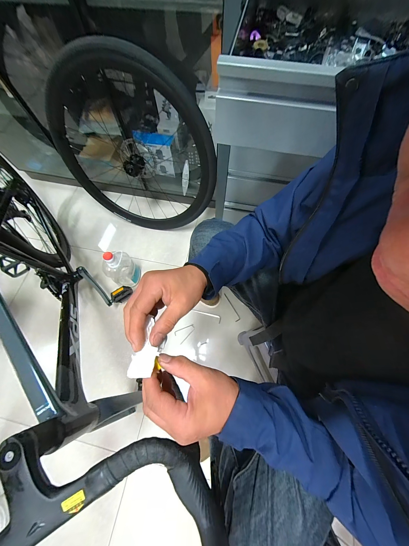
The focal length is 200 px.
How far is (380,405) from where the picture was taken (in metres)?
0.182

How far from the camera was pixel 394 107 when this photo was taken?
0.153 m

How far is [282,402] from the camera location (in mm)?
284

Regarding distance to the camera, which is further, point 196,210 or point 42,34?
point 42,34

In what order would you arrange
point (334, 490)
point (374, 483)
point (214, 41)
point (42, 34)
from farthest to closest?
point (42, 34) → point (214, 41) → point (334, 490) → point (374, 483)

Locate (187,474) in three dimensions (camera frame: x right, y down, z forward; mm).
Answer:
(-25, 301, 301)

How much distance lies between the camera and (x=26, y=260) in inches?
24.57

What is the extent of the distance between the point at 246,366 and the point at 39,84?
150.3cm

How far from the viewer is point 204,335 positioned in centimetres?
88.6

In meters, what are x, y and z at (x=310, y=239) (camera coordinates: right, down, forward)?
(0.144, -0.046, 0.275)

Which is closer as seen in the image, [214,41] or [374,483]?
[374,483]

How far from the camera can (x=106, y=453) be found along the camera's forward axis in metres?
0.729

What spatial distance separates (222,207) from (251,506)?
904 millimetres

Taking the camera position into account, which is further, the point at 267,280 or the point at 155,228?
the point at 155,228

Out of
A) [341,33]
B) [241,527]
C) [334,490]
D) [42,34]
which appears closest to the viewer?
[334,490]

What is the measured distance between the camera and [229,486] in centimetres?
38.8

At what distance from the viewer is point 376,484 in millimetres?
171

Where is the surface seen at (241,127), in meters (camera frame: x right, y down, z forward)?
(0.059, -0.233, 0.322)

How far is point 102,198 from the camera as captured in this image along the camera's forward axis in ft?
3.250

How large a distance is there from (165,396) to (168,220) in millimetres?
900

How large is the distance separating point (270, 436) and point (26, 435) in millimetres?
370

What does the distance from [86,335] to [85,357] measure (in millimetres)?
95

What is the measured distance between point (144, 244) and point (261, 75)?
35.27 inches
